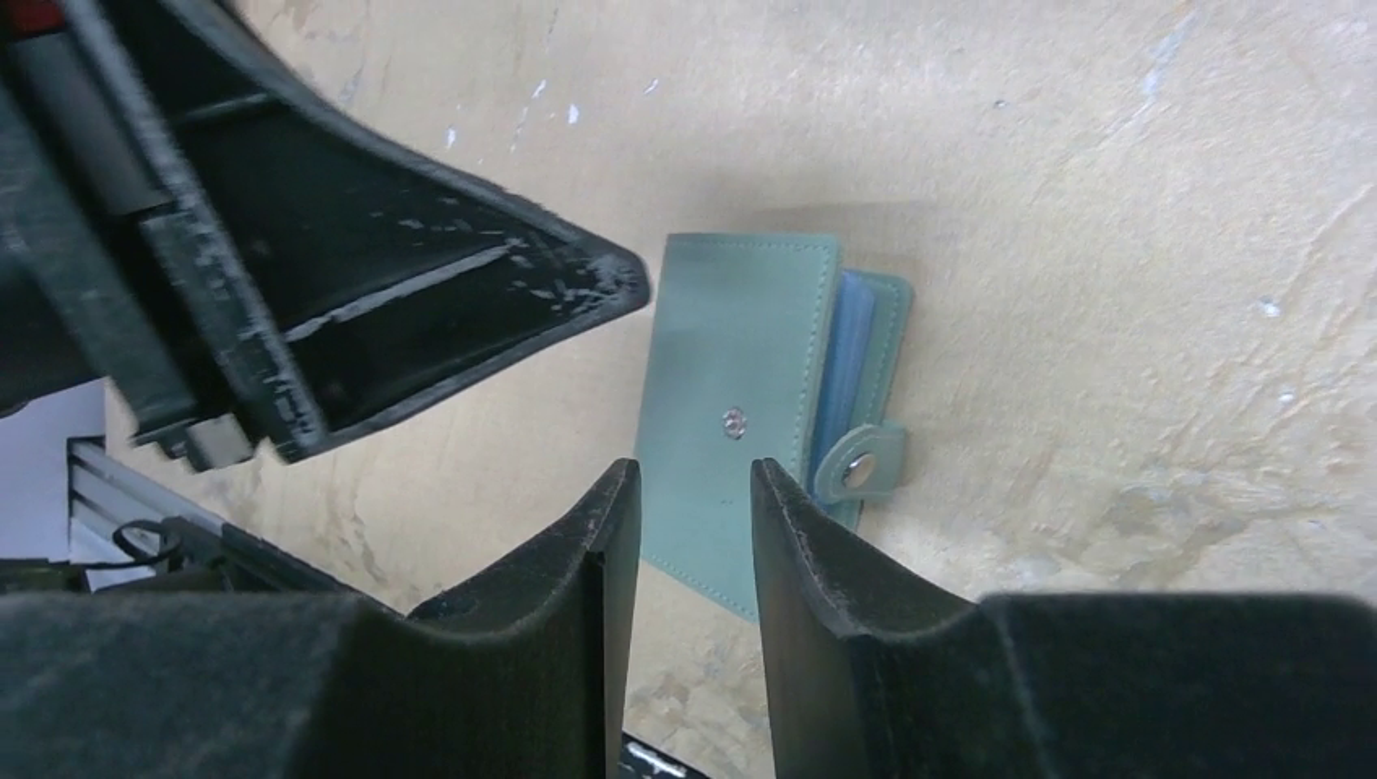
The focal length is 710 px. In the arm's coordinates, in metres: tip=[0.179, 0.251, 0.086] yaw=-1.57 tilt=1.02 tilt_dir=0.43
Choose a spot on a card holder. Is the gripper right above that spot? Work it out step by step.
Card holder: at (776, 336)
Going straight down, the gripper lands at: (839, 450)
Gap right in the picture ≈ -0.003 m
Gap up in the picture ≈ 0.032 m
Picture right, in the arm's axes = (cos(yaw), sin(yaw)) = (cos(-1.57), sin(-1.57)) = (0.001, -1.000)
Picture up, in the arm's axes = (-sin(yaw), cos(yaw)) = (1.000, 0.001)
Move = gap right × picture right + gap up × picture up = -0.003 × (0.001, -1.000) + 0.032 × (1.000, 0.001) = (0.032, 0.003) m
Target = tip + move = (0.179, 0.251) + (0.032, 0.003) = (0.211, 0.254) m
Distance to move = √(0.032² + 0.003²) = 0.032 m
Lined up (within 0.02 m)? 0.032 ≥ 0.02, so no
